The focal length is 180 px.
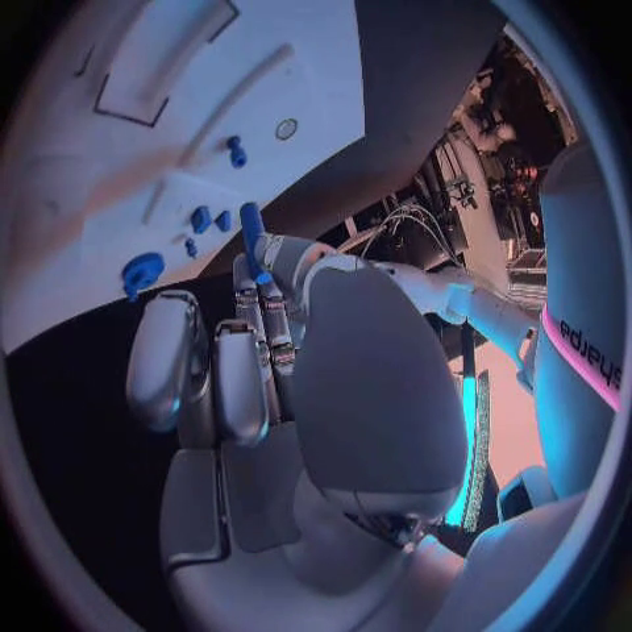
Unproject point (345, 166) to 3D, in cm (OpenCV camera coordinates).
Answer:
(5.6, -20.3, 26.0)

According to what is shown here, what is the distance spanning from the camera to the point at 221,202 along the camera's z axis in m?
0.179

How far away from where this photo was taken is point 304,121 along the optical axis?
5.26 inches

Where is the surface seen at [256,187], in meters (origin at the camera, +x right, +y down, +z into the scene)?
(-0.072, -0.129, 0.197)

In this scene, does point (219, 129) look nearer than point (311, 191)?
Yes

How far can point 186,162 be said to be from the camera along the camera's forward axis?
0.340ft

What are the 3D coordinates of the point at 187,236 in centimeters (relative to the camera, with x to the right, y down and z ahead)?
(-16.6, -8.3, 19.2)

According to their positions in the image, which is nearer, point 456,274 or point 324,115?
point 324,115

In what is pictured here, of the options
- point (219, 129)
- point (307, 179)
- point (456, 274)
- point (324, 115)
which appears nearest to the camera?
point (219, 129)

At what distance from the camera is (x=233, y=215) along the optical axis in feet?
0.735

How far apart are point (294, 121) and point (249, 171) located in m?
0.065

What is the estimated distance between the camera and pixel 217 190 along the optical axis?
0.516 feet

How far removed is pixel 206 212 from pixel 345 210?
0.441 m

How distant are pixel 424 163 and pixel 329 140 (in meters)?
0.436

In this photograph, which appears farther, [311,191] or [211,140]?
[311,191]

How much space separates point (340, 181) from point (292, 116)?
20.8 cm

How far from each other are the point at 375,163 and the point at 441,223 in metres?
0.339

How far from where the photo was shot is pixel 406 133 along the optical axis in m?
0.214

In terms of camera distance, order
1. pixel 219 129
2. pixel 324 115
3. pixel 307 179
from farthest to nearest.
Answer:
1. pixel 307 179
2. pixel 324 115
3. pixel 219 129

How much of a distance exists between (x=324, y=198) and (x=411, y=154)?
217mm

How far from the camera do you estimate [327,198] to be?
1.169 feet

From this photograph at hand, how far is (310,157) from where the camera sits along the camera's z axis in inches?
7.65

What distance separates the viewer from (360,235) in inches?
57.86
